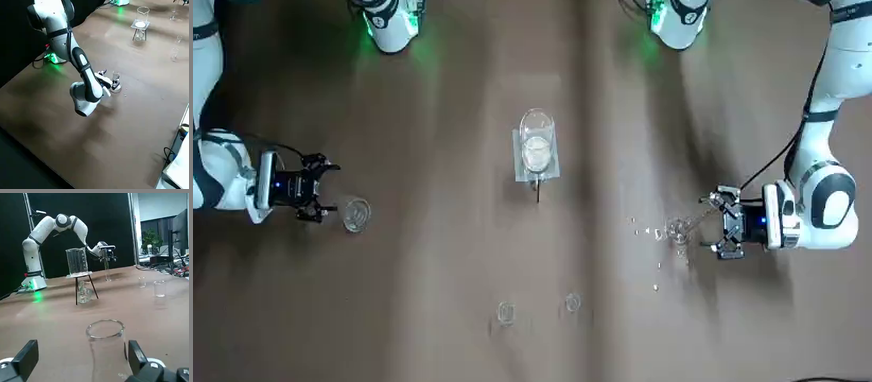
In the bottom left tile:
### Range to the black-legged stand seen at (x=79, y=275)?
667 mm

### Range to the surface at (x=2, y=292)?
1098 mm

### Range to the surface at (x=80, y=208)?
1712 mm

